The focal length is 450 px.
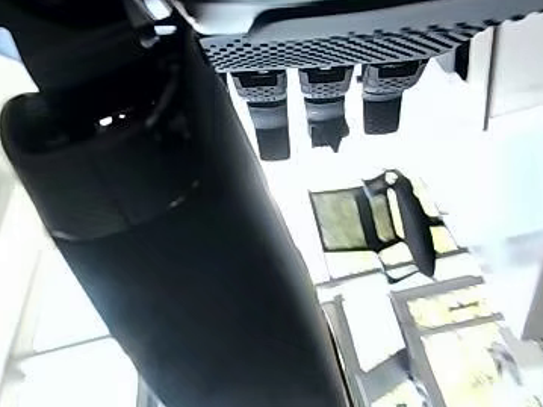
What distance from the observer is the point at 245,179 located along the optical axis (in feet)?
0.216

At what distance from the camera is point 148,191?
2.38 inches

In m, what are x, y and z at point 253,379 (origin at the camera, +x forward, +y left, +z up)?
(0.078, 0.003, -0.029)

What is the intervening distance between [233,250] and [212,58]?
3.9 centimetres

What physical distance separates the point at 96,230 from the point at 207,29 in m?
0.031

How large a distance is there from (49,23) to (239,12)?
0.075 feet

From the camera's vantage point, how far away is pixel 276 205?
0.072m

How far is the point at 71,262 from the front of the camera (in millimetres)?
66

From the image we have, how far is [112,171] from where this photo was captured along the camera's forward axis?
0.058 m

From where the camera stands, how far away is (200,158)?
0.201ft

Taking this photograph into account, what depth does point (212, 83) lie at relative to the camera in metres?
0.062

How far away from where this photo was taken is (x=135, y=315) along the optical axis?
70mm

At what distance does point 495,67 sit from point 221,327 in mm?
229

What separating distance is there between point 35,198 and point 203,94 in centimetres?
2.6

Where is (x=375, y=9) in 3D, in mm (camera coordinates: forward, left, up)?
(58, -14, 25)

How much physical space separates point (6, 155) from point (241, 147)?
0.100 feet

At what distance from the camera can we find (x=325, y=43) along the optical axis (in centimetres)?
7.6

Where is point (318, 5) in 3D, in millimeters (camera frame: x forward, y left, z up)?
(56, -6, 25)
